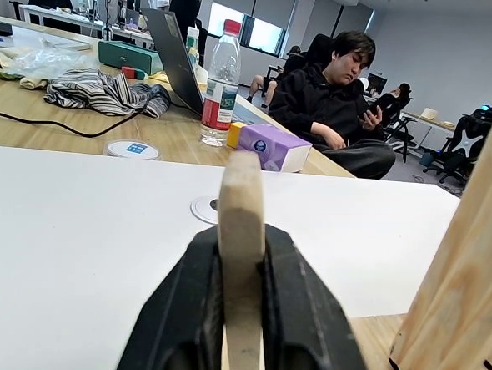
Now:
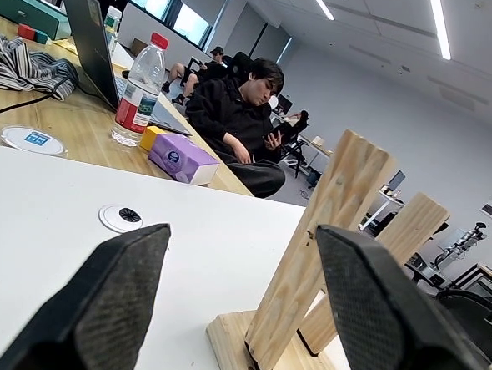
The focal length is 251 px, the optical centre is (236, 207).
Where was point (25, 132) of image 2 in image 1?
[127, 144]
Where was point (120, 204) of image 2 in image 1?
[210, 196]
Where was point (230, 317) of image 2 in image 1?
[359, 324]
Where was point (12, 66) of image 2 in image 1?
[115, 95]
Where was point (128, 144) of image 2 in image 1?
[216, 145]
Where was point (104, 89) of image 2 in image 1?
[192, 103]
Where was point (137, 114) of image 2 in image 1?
[220, 111]
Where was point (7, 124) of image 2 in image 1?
[113, 140]
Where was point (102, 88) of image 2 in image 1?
[190, 103]
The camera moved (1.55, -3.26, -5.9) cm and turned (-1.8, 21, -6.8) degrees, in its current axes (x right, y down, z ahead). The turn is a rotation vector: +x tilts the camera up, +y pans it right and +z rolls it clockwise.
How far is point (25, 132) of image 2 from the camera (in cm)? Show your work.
Match in image 1: (127, 144)
Lens distortion: small
Without the rotation = (127, 144) rotated by (1.8, -21, 6.8) degrees = (0, 94)
Disparity in y = 94 - 132 = -38 px
Pixels from centre = 94 - 207 = -113 px
Depth = (focal length · move down - pixels from centre · move ahead) / disparity = (251 · (-3.26) - (-113) · (-5.9)) / (-38) = (-818.26 - 666.7) / (-38) = -1484.96 / (-38) = 39.1 cm
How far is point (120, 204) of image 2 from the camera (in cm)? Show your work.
Match in image 1: (210, 196)
Lens distortion: small
Without the rotation = (210, 196) rotated by (1.8, -21, 6.8) degrees = (111, 177)
Disparity in y = 177 - 204 = -27 px
Pixels from centre = 177 - 207 = -30 px
Depth = (focal length · move down - pixels from centre · move ahead) / disparity = (251 · (-3.26) - (-30) · (-5.9)) / (-27) = (-818.26 - 177) / (-27) = -995.26 / (-27) = 36.9 cm
